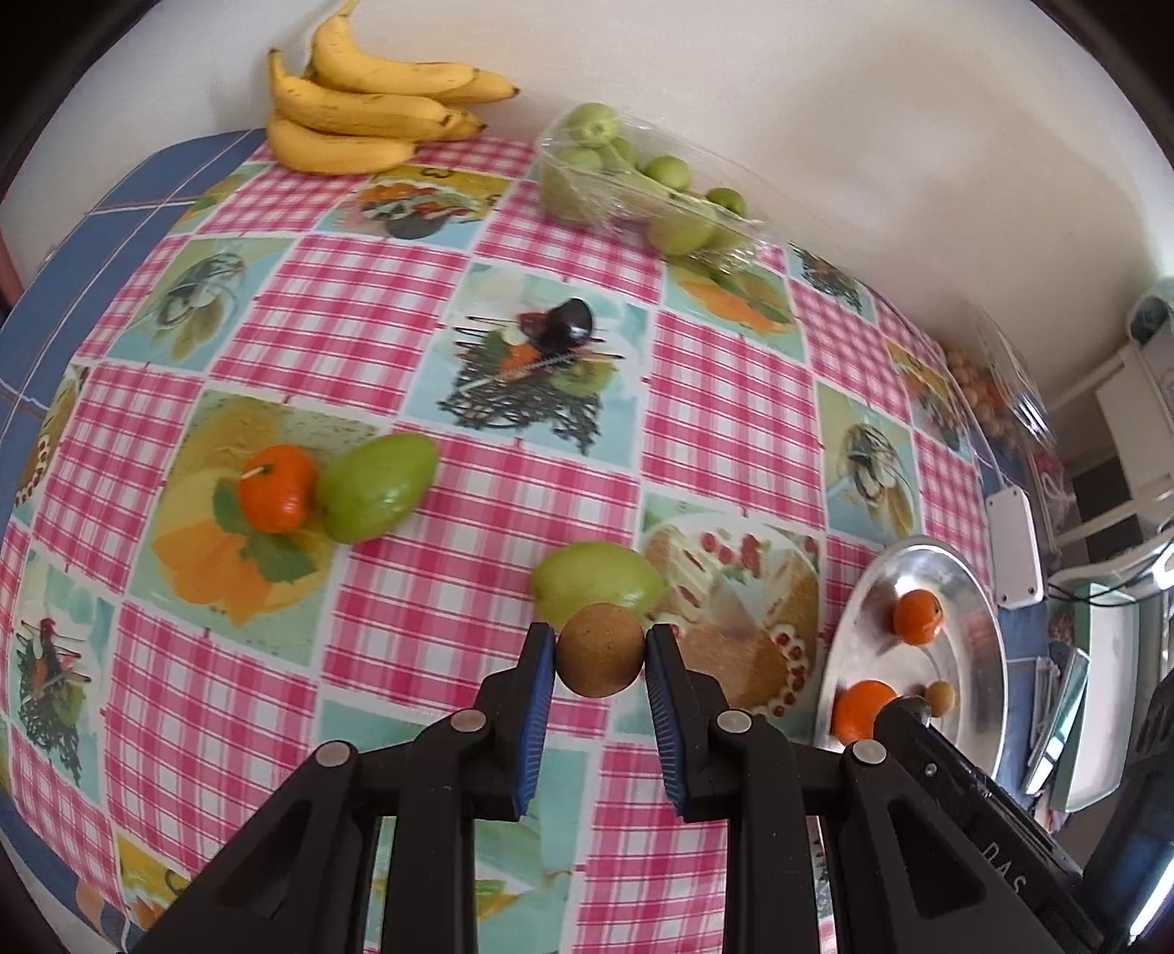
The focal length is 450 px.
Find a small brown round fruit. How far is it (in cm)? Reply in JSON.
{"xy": [601, 641], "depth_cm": 11.3}
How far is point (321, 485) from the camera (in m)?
0.15
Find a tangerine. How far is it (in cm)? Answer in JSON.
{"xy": [275, 488], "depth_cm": 14.7}
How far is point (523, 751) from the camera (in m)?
0.07
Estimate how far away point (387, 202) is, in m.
0.24
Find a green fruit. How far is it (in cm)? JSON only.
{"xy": [368, 488], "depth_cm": 15.6}
